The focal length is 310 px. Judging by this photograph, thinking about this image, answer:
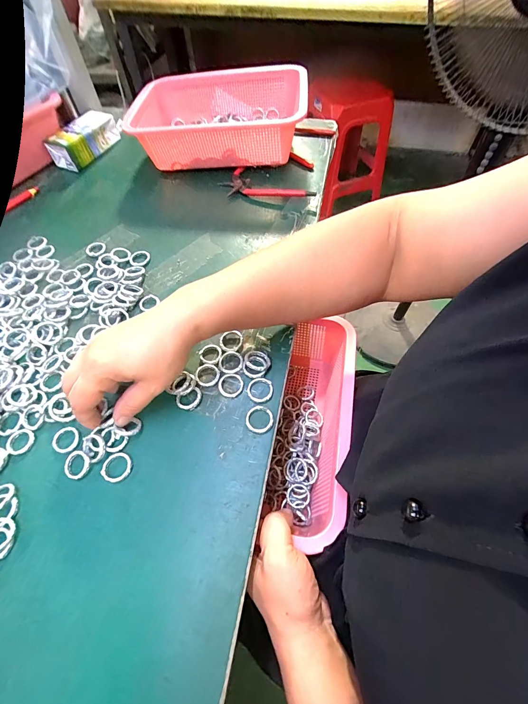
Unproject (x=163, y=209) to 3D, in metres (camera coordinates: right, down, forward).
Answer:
(-0.148, -0.209, 0.448)

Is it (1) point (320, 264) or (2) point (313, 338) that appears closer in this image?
(1) point (320, 264)

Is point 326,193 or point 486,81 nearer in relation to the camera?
point 486,81

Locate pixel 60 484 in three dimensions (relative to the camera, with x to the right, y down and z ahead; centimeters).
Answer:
(-17.1, 11.2, 25.7)

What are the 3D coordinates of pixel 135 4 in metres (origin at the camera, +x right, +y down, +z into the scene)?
(-0.416, -1.126, 0.988)

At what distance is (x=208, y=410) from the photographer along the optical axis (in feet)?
0.942

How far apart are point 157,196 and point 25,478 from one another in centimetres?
40.3

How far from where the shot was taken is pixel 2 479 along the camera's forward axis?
260 millimetres

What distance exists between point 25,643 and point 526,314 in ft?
1.209

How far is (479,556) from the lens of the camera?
0.117 m

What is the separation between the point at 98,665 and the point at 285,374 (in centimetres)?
24.6

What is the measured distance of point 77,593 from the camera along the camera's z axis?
21.8 centimetres

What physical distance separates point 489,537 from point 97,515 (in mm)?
261

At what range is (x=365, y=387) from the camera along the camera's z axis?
0.356 metres

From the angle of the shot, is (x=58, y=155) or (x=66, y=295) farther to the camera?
(x=58, y=155)

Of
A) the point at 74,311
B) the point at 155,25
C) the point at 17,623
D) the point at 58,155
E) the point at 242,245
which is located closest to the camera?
the point at 17,623

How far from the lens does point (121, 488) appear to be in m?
0.253

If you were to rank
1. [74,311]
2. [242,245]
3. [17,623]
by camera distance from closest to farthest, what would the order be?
1. [17,623]
2. [74,311]
3. [242,245]

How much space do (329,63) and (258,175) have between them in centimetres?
103.8

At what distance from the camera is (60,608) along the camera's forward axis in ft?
0.705

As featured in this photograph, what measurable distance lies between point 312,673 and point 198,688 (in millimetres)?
73

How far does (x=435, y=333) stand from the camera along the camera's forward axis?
20.9cm

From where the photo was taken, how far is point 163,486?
9.96 inches
